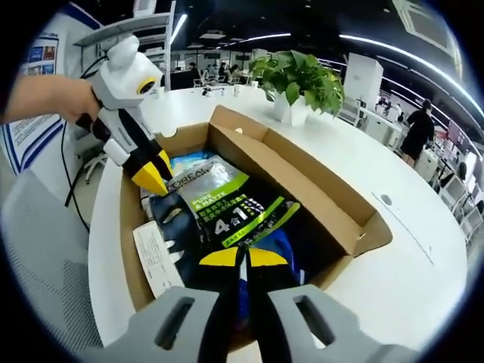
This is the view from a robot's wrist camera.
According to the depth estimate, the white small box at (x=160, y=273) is 0.097 meters from the camera.
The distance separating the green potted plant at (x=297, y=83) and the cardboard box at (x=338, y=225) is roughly 0.474 meters.
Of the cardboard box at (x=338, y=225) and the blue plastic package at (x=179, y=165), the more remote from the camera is the blue plastic package.
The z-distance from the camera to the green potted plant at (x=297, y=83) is 0.435 meters.
